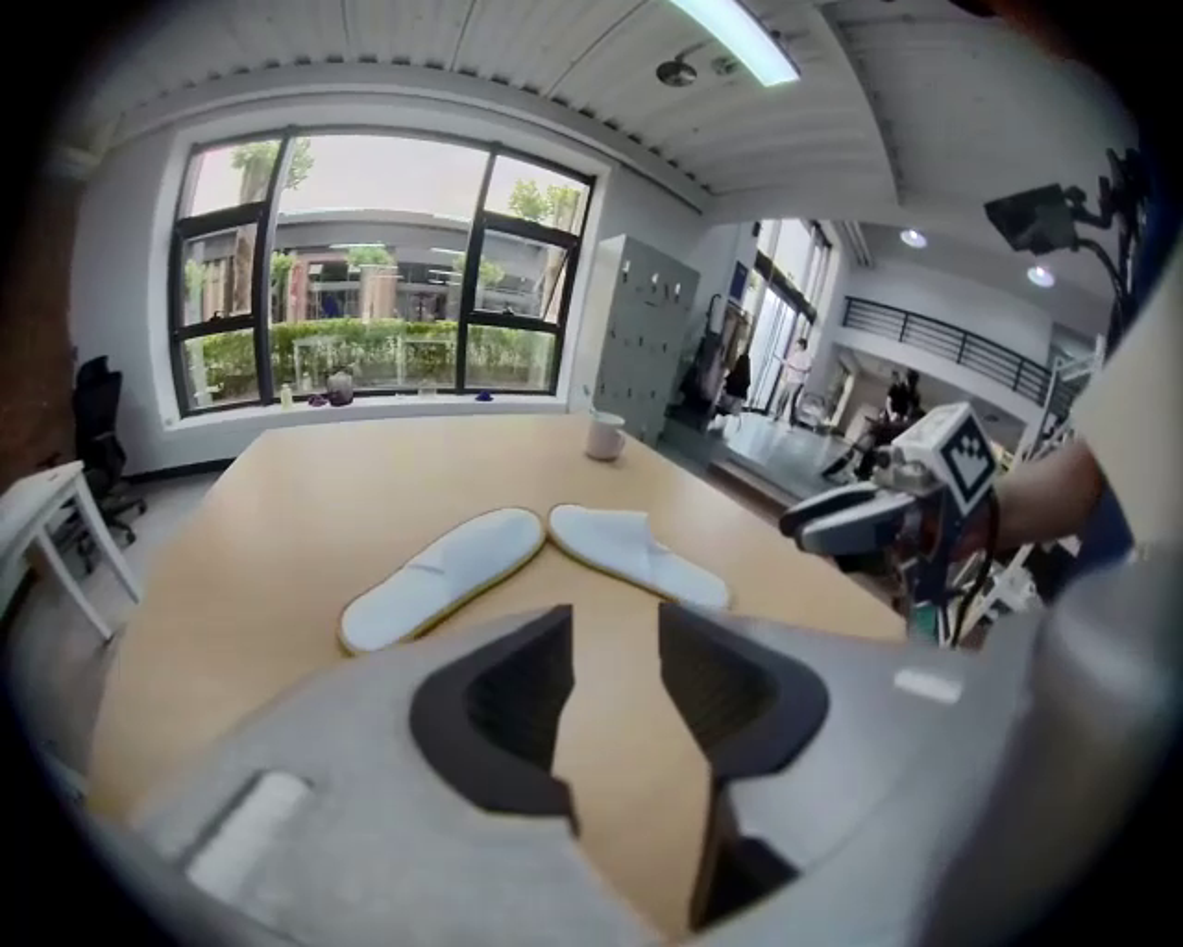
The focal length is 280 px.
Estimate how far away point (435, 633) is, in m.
0.214
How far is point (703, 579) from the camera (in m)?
0.333
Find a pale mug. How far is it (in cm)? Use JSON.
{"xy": [607, 437], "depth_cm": 60.6}
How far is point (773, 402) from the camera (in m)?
5.117
